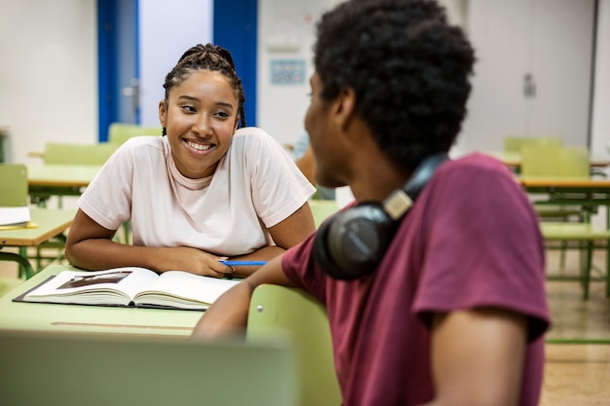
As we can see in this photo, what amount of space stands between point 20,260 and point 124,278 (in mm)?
1024

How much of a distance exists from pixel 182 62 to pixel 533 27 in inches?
223

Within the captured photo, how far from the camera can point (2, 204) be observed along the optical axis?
313cm

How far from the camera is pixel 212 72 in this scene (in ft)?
6.47

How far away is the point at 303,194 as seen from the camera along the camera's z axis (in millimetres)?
2027

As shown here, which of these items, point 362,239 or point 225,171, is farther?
point 225,171

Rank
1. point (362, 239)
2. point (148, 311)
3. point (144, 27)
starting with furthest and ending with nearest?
point (144, 27) → point (148, 311) → point (362, 239)

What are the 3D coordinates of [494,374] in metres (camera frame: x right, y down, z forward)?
(0.20, 0.18, 0.77)

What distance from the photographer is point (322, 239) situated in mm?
1054

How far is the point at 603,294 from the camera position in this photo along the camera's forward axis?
473 centimetres

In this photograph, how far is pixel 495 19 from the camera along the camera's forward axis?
6918 mm

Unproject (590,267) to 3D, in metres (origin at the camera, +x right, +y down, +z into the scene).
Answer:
(1.81, 0.41, 4.64)

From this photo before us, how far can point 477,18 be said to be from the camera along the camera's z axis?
6.92 metres

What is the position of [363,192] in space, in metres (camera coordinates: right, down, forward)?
(0.08, -0.02, 1.04)

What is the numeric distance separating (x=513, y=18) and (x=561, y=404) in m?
4.85

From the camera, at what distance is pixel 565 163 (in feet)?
15.6

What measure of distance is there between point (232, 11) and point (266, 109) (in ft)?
3.41

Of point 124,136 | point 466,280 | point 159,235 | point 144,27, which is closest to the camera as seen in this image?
point 466,280

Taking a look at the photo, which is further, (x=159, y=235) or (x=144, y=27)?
(x=144, y=27)

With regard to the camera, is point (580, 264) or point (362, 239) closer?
point (362, 239)

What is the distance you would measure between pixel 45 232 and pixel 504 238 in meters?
1.99

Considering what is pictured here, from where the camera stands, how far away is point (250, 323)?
1342mm

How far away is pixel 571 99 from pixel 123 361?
6836 millimetres
